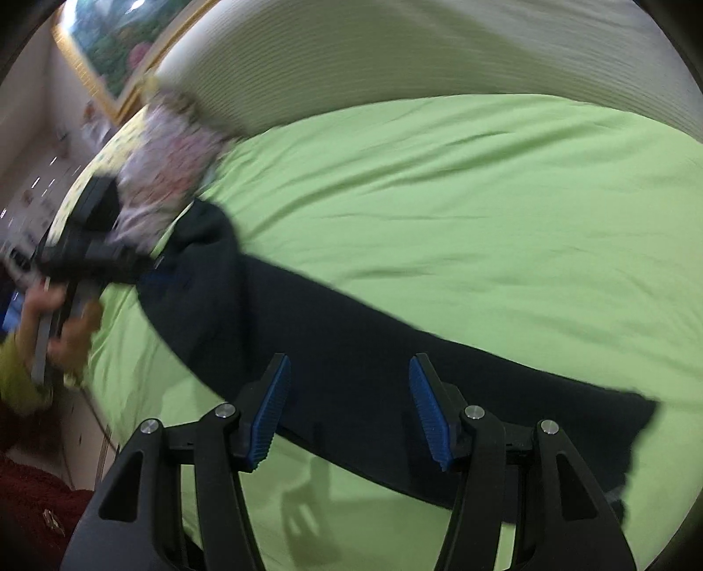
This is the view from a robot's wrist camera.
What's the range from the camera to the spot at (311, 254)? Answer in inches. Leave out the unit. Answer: 13.3
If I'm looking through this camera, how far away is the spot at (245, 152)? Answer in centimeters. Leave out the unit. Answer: 53.3
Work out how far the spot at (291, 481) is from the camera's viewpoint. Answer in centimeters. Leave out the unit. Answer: 19.9
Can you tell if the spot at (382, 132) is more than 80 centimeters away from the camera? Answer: No.
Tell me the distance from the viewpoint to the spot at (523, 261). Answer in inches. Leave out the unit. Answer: 9.2
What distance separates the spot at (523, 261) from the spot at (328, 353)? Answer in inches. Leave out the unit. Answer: 8.4
